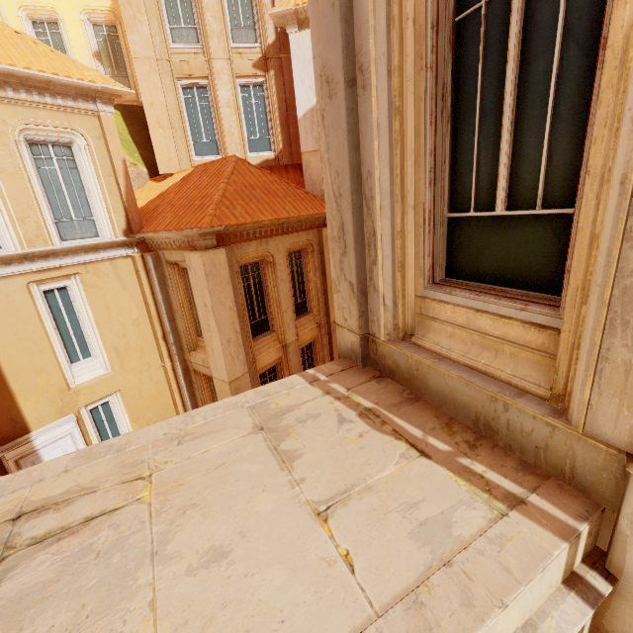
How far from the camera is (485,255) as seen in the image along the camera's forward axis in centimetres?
254

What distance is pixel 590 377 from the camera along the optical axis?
5.49 ft

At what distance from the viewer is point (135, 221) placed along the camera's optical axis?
385 inches

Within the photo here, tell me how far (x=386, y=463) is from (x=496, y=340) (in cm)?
123

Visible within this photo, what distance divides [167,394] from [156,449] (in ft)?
33.0

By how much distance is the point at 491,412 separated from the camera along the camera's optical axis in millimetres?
2293

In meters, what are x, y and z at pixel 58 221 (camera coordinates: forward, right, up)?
(8.80, -7.16, 2.65)

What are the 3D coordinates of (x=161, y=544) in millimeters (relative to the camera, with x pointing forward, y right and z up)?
(1839, -899, -1325)

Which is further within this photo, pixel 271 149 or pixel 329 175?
pixel 271 149

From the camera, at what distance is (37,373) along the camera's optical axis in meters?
8.54

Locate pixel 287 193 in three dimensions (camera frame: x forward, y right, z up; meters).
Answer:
(11.02, -1.02, 4.29)

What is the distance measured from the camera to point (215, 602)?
5.03ft

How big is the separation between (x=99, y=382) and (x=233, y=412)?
9.07 m

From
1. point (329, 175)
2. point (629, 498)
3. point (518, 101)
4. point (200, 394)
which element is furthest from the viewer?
point (200, 394)

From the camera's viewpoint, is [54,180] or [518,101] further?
[54,180]

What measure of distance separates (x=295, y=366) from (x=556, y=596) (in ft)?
35.3

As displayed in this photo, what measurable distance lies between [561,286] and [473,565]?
176 cm

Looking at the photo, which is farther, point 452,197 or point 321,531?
point 452,197

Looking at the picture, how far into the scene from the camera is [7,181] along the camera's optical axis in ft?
24.9

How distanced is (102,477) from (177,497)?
721mm

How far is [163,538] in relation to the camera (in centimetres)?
187

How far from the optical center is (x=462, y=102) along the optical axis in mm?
2404

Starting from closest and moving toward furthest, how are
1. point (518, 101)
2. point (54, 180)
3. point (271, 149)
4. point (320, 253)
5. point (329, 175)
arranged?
1. point (518, 101)
2. point (329, 175)
3. point (54, 180)
4. point (320, 253)
5. point (271, 149)
